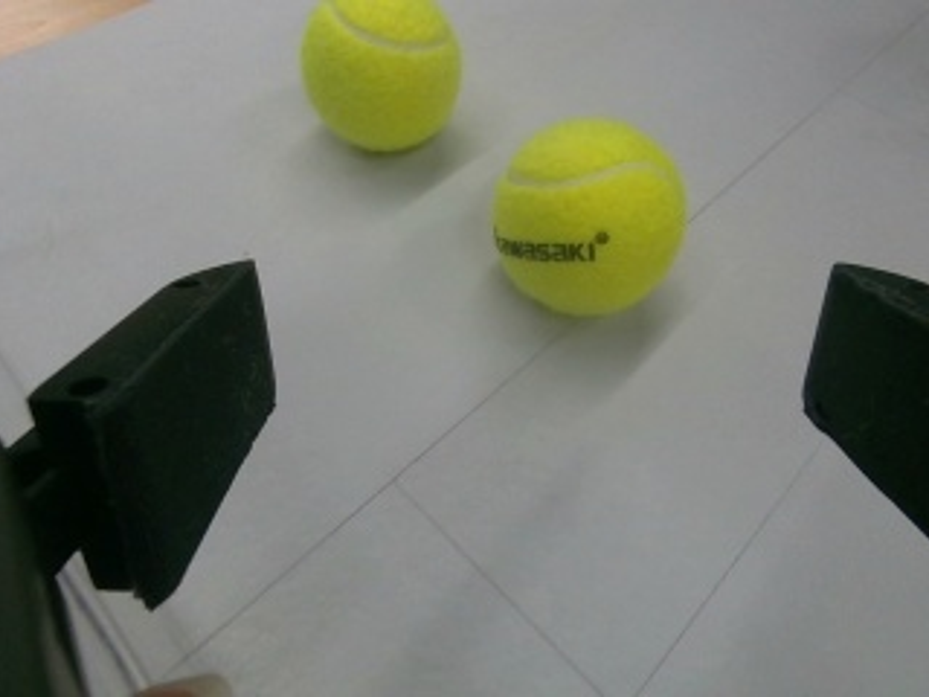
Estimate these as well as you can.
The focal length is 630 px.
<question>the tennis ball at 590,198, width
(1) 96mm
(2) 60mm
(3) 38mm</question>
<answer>2</answer>
